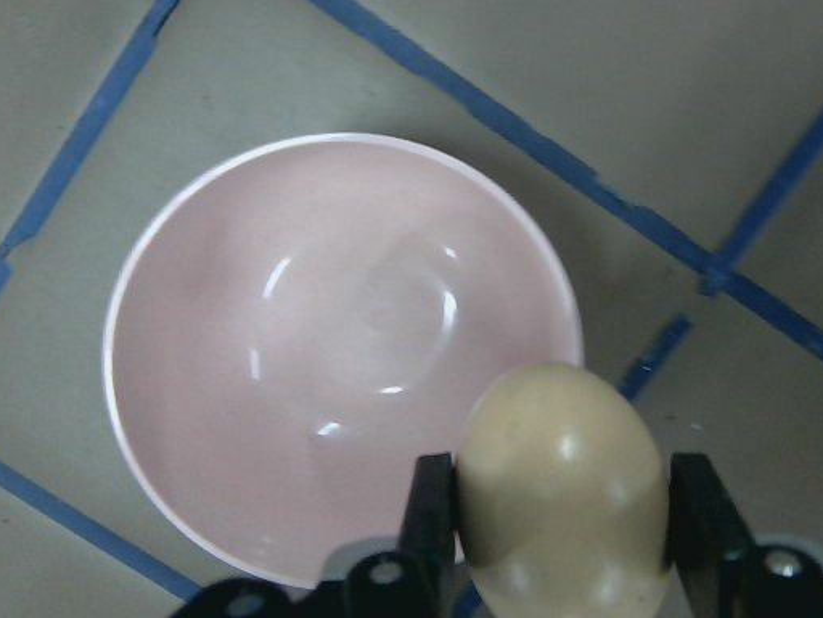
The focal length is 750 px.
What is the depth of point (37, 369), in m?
0.32
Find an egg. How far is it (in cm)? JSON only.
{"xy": [560, 472], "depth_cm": 14.8}
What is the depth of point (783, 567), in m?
0.11
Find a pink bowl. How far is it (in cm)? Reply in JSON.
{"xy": [317, 311], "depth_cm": 30.6}
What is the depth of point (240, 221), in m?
0.28
